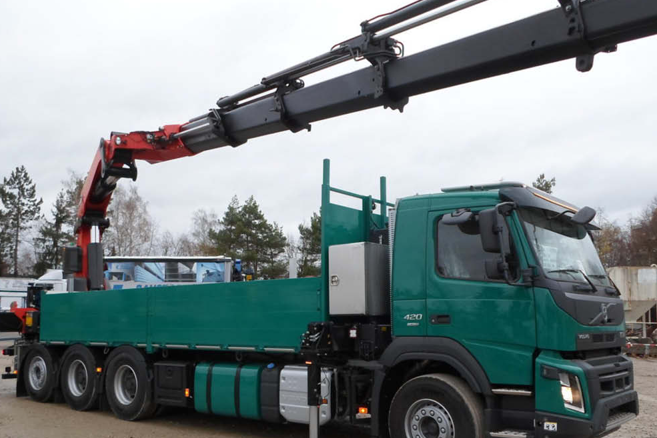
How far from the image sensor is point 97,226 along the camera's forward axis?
12.1m

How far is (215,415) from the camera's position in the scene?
1032 centimetres

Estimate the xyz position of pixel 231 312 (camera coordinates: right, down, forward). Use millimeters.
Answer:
(-1293, 1241, 8515)

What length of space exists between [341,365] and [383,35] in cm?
375

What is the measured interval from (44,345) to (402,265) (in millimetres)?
7952

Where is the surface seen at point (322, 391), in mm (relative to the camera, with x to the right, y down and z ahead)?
(-67, 1942, 7213)

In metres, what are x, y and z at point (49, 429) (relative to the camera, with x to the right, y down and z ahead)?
(-3.96, 2.98, 9.11)

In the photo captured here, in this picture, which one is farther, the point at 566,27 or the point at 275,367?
the point at 275,367

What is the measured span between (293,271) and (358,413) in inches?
89.2

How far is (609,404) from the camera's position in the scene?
19.5 feet

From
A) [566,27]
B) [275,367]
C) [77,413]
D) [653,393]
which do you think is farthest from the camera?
[653,393]

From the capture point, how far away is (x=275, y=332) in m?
7.94

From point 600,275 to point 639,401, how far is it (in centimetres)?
635

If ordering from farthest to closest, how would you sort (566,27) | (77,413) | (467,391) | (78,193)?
1. (78,193)
2. (77,413)
3. (467,391)
4. (566,27)

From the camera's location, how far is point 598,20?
5.14 m

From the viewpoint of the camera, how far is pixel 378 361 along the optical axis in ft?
23.2

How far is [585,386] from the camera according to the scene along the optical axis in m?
5.69

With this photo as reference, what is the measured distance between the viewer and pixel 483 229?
6.02 metres

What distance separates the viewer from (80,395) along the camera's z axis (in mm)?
10886

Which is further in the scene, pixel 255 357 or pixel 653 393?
pixel 653 393

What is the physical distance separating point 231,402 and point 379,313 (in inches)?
99.4

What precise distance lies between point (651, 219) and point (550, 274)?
3880cm
